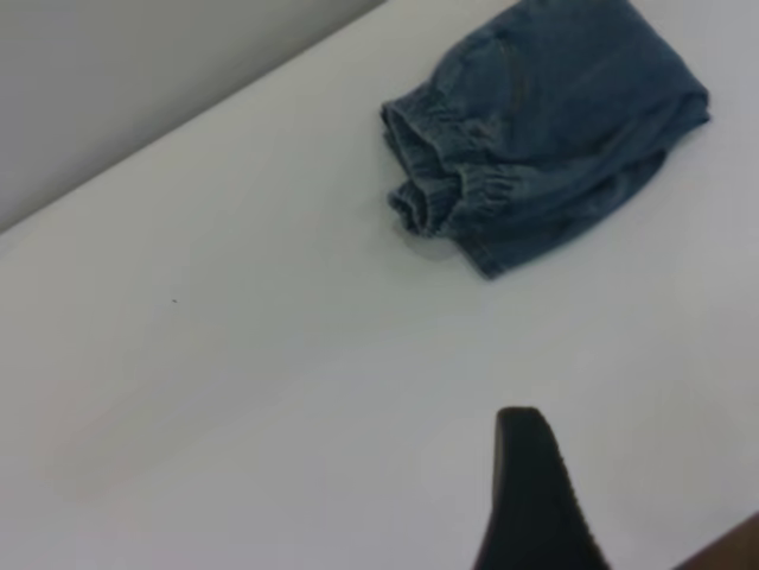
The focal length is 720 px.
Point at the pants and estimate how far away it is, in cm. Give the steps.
Location: (540, 132)
Opposite edges: (408, 229), (655, 31)
Size in pixels = sqrt((655 - 408)^2 + (229 - 31)^2) = 317 px
Physical size: about 26.0 cm
Depth = focal length * physical size / size in pixels = 720 * 26.0 / 317 = 59.1 cm
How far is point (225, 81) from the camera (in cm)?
73.1
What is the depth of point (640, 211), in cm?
60.4
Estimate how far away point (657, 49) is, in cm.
59.7
